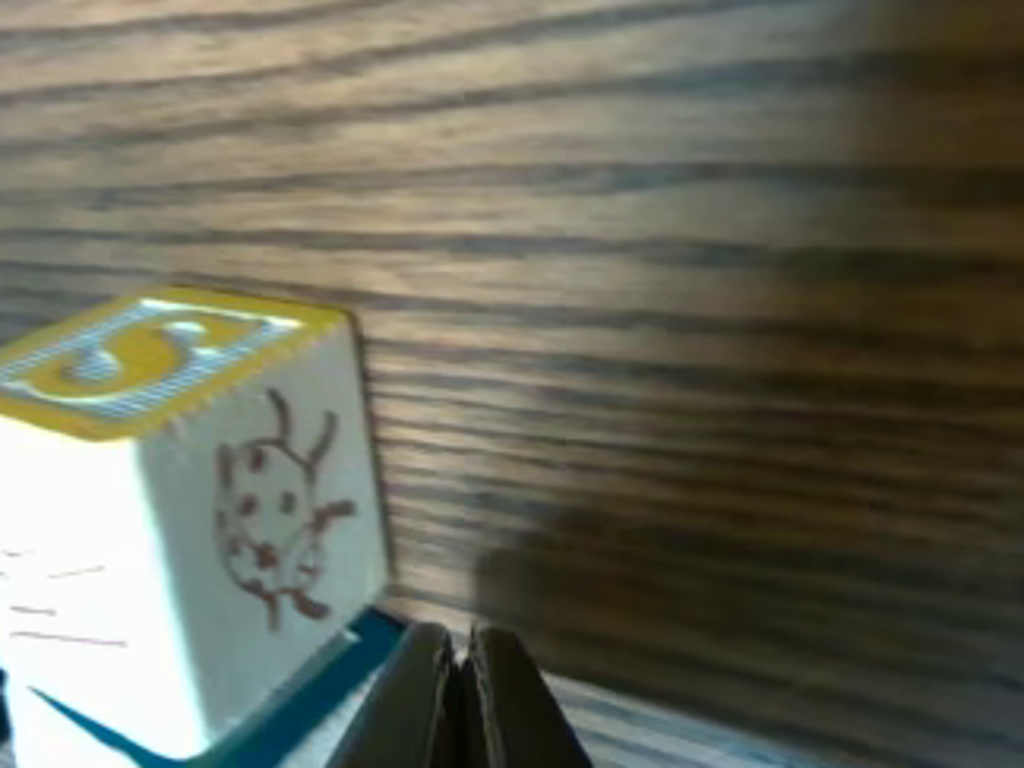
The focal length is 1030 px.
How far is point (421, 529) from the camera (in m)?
0.10
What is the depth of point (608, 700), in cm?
9.7
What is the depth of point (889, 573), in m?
0.08
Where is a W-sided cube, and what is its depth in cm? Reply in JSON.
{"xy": [143, 440], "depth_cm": 7.9}
